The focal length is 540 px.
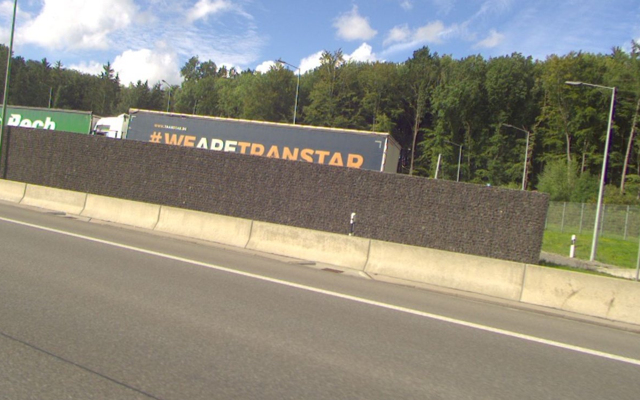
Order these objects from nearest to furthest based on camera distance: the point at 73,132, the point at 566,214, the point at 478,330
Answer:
the point at 478,330 → the point at 73,132 → the point at 566,214

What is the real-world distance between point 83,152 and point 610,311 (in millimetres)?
21759

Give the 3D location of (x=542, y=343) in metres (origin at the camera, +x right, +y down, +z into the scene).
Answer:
(3.14, 1.95, 7.82)

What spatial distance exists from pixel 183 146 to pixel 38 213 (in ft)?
22.4

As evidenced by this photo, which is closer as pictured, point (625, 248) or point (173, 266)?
point (173, 266)

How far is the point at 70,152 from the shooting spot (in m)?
24.5

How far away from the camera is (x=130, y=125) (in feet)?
88.5

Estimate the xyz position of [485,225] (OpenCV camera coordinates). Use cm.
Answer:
(556, 84, 1855)

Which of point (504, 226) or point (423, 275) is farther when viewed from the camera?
point (504, 226)

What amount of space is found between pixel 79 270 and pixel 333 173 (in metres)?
13.1

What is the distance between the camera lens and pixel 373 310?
8.45 m

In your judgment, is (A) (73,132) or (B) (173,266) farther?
(A) (73,132)

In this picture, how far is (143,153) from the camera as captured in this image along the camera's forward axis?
23.0m

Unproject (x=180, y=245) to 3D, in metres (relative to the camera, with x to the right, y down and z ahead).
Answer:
(-3.65, 1.15, 13.83)

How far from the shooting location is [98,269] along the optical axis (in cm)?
855

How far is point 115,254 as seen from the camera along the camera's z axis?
1069 centimetres

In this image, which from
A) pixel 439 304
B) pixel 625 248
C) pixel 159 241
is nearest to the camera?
pixel 439 304

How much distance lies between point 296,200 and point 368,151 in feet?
13.0

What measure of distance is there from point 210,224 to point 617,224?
38.4m

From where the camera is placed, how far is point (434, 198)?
19226 millimetres

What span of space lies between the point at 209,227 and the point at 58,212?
21.1 ft

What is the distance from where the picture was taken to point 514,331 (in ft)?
27.4

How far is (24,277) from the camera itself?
7.06 metres
